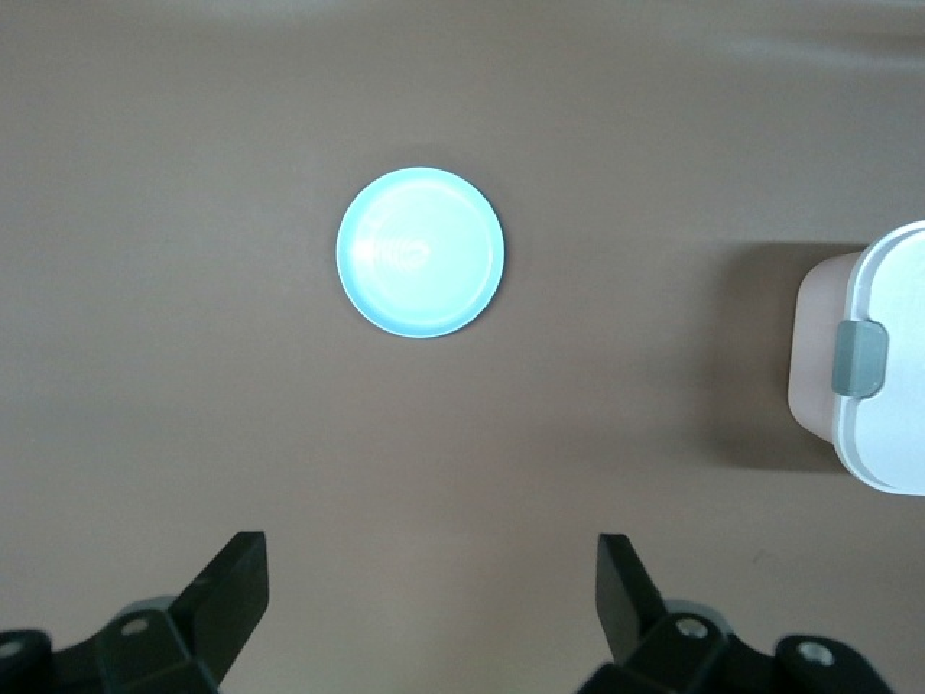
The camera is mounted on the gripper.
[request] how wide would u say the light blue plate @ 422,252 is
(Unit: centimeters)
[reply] About 18.8 centimeters across.
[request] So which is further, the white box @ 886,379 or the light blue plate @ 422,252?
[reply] The light blue plate.
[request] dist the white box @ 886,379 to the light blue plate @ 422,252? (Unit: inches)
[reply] roughly 17.9 inches
